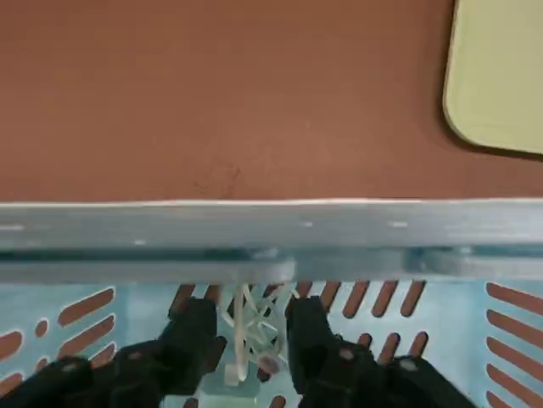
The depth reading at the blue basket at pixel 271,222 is 6.9 centimeters.
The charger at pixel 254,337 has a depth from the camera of 24.2 centimeters.
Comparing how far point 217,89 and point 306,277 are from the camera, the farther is point 217,89.
